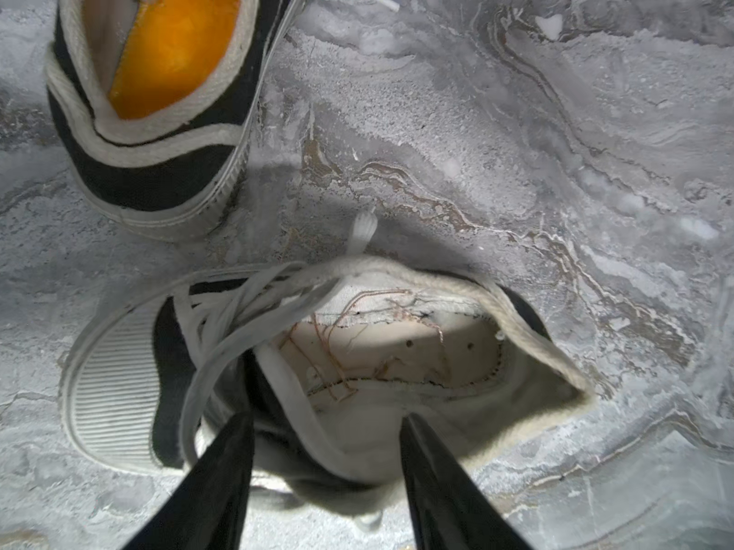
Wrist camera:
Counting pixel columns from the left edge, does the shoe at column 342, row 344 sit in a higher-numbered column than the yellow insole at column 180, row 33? yes
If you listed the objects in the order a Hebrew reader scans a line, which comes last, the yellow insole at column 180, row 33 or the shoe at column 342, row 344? the yellow insole
